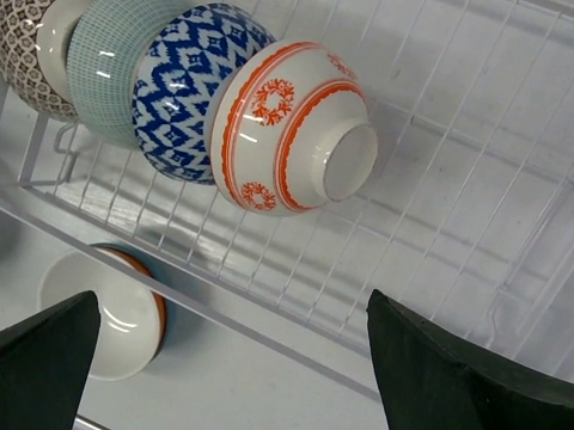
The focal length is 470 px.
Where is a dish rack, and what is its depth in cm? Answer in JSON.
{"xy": [483, 220], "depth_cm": 35.7}
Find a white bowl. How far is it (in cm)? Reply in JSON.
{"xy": [294, 145], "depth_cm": 25.4}
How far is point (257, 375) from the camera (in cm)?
42.9
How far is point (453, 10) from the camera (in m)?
0.338
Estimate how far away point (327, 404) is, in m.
0.416
